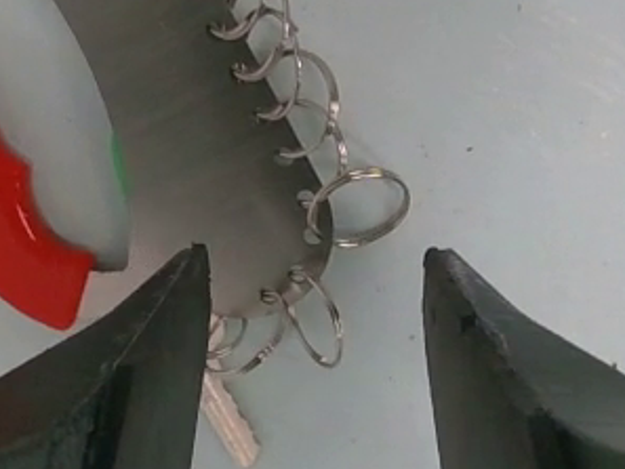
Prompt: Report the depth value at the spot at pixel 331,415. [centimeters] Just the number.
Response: 20.0

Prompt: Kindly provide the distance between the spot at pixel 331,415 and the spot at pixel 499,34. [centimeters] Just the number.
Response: 9.7

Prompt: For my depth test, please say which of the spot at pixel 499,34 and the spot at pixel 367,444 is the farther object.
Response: spot at pixel 367,444

